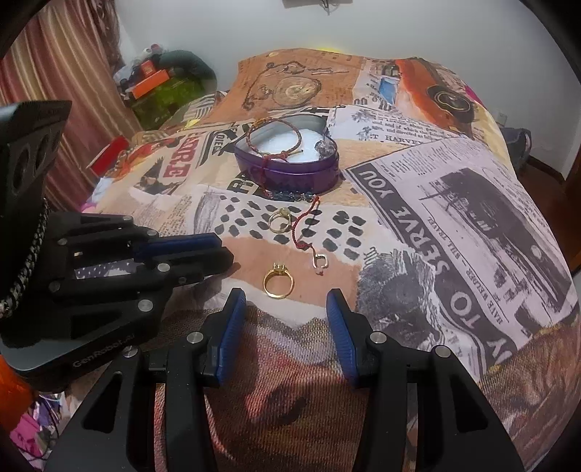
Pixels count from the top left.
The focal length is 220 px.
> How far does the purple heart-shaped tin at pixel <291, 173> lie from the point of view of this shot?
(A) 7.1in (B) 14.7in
A
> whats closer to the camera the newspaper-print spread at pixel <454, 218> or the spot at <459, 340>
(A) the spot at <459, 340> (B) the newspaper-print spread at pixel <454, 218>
A
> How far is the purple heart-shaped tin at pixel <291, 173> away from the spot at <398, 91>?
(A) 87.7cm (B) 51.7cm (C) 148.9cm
B
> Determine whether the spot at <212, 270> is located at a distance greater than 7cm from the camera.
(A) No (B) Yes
B
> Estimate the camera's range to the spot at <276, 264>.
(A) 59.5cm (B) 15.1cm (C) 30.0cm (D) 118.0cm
B
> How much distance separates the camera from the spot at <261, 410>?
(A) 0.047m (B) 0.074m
B
